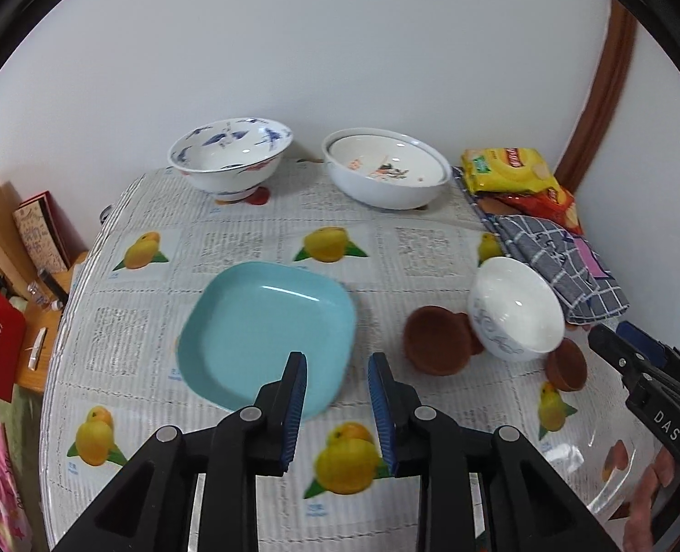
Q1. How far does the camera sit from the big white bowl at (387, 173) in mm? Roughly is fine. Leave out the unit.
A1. 446

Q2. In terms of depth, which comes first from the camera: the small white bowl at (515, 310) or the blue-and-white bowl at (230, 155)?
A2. small white bowl

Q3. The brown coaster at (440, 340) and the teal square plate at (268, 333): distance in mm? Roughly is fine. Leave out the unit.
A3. 161

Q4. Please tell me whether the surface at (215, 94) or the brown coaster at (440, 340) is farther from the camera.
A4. surface at (215, 94)

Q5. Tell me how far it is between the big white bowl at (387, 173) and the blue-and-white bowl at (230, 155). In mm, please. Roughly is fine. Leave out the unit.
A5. 265

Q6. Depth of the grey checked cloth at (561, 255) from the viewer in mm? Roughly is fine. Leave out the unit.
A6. 355

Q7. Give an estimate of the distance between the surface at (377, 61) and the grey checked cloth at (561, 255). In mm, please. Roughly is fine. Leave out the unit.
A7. 438

